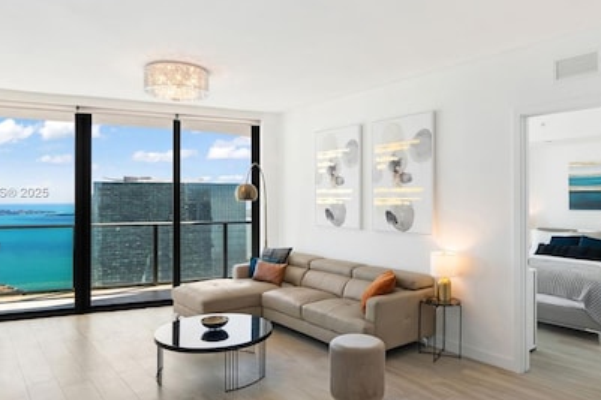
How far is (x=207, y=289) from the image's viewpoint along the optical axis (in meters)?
5.26

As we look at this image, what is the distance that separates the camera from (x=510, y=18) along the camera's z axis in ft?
10.1

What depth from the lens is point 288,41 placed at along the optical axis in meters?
3.67

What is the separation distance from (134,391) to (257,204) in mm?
3916

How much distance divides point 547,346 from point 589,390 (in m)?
1.06

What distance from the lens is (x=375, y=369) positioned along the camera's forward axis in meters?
3.07

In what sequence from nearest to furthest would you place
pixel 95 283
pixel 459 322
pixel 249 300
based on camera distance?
pixel 459 322 → pixel 249 300 → pixel 95 283

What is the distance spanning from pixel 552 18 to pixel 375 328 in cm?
281

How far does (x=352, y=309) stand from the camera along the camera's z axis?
4.36m

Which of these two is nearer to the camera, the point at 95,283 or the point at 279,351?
the point at 279,351

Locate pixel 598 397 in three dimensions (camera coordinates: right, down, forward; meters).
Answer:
(2.20, 1.46, 3.19)

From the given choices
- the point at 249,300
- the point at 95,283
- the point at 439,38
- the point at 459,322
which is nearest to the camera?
the point at 439,38

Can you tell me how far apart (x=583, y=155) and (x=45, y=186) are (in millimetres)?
7669

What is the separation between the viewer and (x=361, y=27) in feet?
11.0

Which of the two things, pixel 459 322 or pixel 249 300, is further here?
pixel 249 300

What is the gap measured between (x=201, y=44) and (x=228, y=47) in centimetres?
22

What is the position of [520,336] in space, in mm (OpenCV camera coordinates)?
(1879, 1159, 3722)

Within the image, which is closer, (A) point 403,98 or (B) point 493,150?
(B) point 493,150

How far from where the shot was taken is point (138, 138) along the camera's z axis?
21.8 ft

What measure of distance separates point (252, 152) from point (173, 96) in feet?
9.53

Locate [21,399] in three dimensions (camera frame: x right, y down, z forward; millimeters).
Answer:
(-2007, 1445, 3481)

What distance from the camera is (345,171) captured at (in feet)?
18.4

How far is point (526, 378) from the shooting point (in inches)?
142
